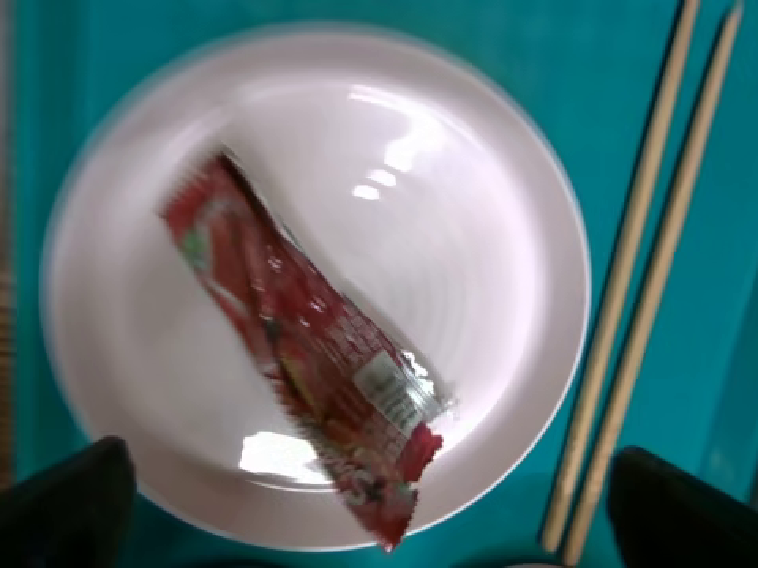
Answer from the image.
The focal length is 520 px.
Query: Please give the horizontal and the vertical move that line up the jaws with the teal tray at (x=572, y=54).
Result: right by 76 millimetres, up by 66 millimetres
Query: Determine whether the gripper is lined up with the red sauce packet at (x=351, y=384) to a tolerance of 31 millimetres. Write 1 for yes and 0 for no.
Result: 0
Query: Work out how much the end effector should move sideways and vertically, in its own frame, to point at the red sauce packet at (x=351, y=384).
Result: left by 7 millimetres, down by 44 millimetres
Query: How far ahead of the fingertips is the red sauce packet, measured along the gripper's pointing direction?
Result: ~84 millimetres
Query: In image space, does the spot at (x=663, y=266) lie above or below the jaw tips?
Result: above
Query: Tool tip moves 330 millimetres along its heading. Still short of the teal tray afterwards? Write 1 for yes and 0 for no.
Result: 0
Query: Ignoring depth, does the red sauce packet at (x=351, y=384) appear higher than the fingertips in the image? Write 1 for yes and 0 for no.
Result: 1
